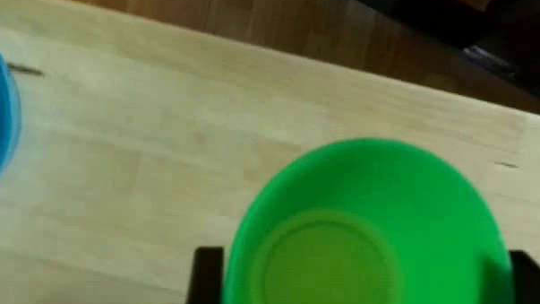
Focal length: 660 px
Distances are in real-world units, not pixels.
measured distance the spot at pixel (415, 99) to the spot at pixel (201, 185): 120mm
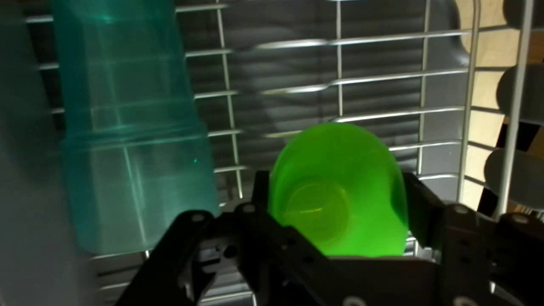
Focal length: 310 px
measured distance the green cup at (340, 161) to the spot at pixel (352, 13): 144mm
